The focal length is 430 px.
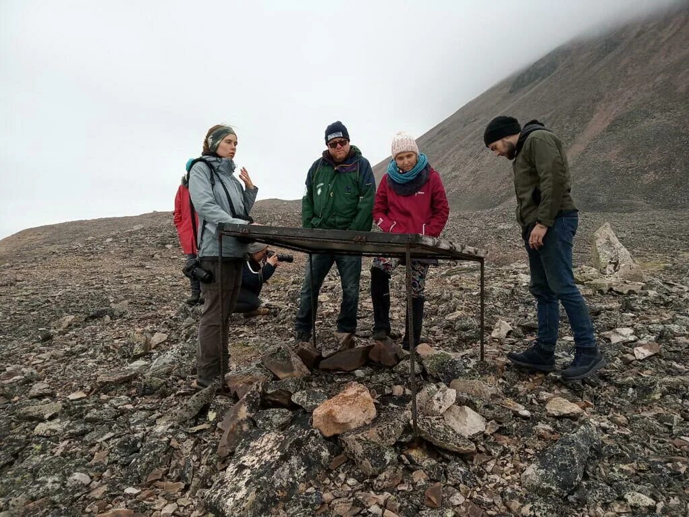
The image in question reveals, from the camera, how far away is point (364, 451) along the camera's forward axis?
282 cm

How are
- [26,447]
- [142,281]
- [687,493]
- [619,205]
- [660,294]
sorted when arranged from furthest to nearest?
[619,205] → [142,281] → [660,294] → [26,447] → [687,493]

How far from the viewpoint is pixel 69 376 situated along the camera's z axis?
454 cm

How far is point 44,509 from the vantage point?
263 centimetres

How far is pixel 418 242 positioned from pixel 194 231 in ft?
8.20

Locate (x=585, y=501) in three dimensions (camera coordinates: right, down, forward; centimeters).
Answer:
(140, 141, 248)

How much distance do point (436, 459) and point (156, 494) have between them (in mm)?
1857

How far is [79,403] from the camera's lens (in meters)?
3.88

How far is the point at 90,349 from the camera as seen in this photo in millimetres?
5326

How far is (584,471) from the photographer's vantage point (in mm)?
2702

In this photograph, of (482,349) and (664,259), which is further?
(664,259)

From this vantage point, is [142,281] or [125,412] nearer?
[125,412]

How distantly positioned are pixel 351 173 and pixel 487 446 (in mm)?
2982

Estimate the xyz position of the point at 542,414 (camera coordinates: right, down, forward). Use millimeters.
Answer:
(1567, 1233, 3376)

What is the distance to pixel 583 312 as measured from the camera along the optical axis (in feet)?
12.4

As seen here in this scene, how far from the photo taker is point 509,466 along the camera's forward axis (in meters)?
2.80

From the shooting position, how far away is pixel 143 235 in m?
15.5

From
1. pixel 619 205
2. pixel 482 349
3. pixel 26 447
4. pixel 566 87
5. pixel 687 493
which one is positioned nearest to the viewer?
pixel 687 493

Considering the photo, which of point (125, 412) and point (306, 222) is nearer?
point (125, 412)

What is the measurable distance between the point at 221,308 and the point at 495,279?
6.15m

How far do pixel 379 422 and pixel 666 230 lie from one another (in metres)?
16.9

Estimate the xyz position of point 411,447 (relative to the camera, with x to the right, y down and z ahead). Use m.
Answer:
(0.46, 1.32, 2.96)

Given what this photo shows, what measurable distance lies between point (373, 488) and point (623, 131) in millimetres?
51592
